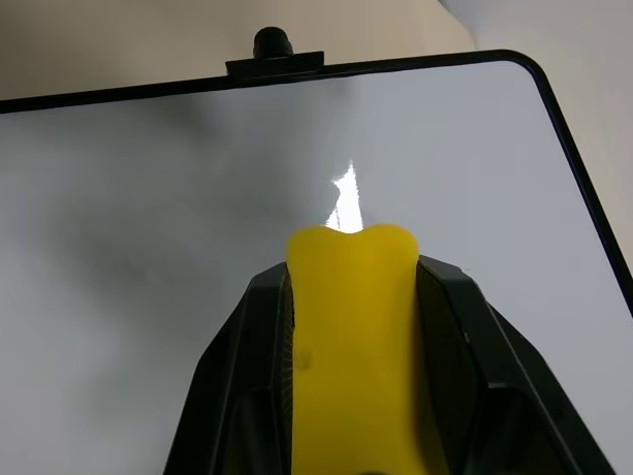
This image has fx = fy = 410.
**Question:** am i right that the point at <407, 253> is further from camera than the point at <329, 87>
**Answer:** nope

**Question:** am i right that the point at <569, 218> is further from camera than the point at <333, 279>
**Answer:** yep

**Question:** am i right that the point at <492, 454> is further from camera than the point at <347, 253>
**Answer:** nope

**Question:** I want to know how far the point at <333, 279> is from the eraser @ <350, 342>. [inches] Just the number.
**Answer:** 0.6

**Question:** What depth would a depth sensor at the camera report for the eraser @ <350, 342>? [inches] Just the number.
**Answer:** 3.3

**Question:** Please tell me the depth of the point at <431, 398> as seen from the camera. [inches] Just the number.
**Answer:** 3.1

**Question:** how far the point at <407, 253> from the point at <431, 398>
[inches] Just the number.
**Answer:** 1.2

